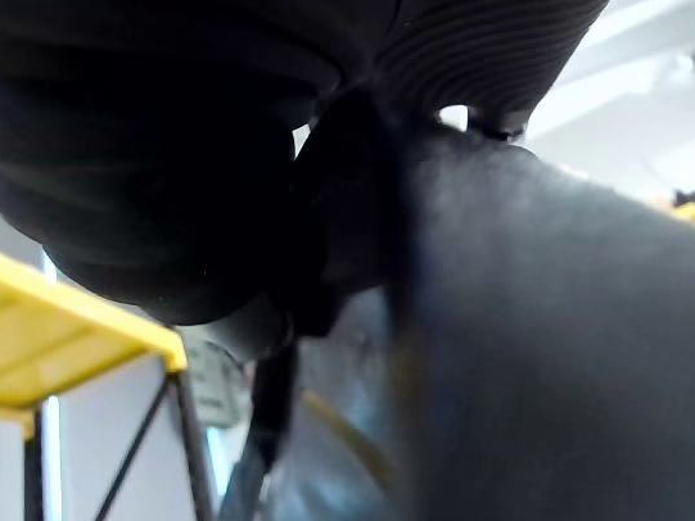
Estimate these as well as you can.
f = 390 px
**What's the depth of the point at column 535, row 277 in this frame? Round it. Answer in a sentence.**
The camera is separated from the point at column 535, row 277 by 7 cm.

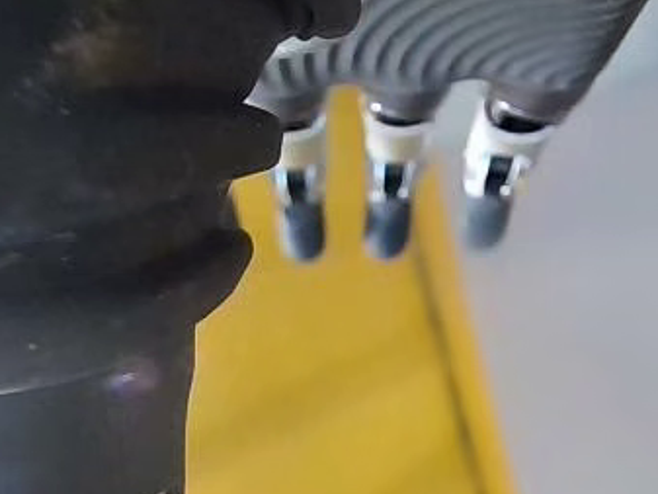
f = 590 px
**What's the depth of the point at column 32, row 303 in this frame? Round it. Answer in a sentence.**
The camera is separated from the point at column 32, row 303 by 6 cm.

